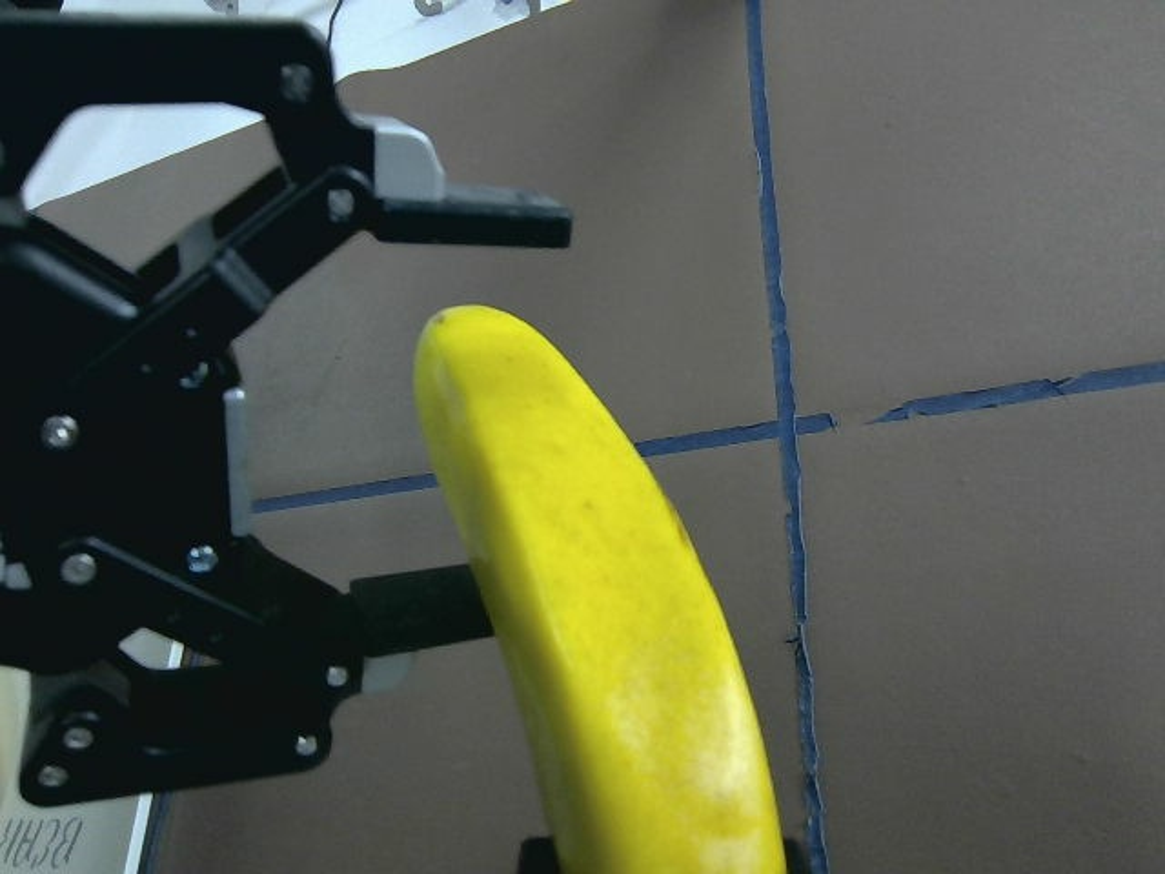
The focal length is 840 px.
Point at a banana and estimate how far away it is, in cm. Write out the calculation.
Location: (596, 592)
Edge pixels: (495, 629), (699, 564)
Size in pixels = √((699 − 495)² + (629 − 564)²) = 214 px
Physical size ≈ 3.6 cm
Depth = focal length × physical size ÷ size in pixels = 840 × 3.6 ÷ 214 = 14.1 cm
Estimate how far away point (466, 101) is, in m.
0.675
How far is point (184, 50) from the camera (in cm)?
12.9
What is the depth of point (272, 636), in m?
0.157
